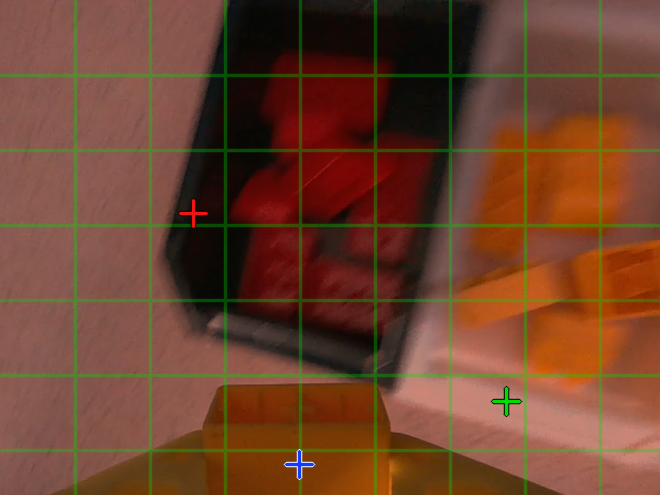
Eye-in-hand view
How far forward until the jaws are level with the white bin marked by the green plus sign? The approach-axis offset between the TCP and the white bin marked by the green plus sign is 3.8 in.
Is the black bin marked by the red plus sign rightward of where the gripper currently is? No.
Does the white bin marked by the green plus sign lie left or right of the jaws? To line up with the white bin marked by the green plus sign, the gripper must shift right.
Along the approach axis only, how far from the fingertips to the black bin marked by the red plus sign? Along where the gripper points, the separation between its tips and the black bin marked by the red plus sign is 5.7 in.
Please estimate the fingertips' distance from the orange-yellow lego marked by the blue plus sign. The distance from the fingertips to the orange-yellow lego marked by the blue plus sign is 0.6 in.
